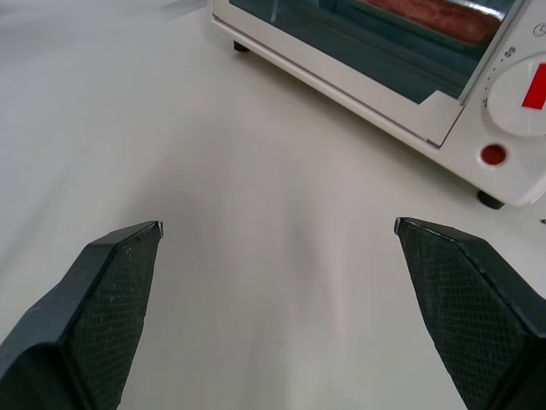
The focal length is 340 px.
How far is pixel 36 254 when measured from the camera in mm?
165

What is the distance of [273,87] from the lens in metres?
0.324

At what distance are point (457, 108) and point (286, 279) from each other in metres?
0.148

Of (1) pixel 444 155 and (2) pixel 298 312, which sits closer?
(2) pixel 298 312

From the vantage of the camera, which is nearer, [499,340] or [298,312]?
[499,340]

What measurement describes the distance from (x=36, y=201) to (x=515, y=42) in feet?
0.888

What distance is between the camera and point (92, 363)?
6.0 centimetres

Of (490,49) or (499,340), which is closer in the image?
(499,340)

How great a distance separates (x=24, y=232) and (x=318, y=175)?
176mm

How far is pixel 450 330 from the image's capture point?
0.075 metres

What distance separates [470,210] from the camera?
0.230 m

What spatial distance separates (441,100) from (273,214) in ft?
0.422

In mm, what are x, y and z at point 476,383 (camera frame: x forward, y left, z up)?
(67, -40, -35)

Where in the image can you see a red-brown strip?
(430, 14)

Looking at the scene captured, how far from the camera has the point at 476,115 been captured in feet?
0.657

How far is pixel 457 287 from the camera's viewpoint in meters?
0.073

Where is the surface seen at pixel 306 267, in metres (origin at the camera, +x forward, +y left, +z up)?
(0.178, -0.017, -0.033)

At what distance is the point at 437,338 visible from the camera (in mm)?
80
